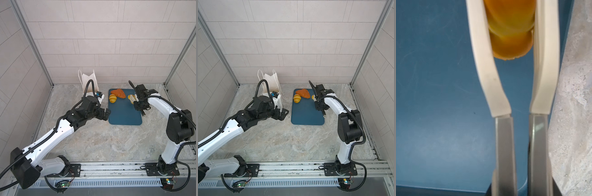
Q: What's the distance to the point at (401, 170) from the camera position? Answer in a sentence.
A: The point at (401, 170) sits 20.5 centimetres from the camera.
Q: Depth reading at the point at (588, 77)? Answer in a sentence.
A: Along the camera's viewing axis, the point at (588, 77) is 16.0 centimetres out.
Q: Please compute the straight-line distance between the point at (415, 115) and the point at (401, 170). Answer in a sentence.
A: The point at (415, 115) and the point at (401, 170) are 6.9 centimetres apart.
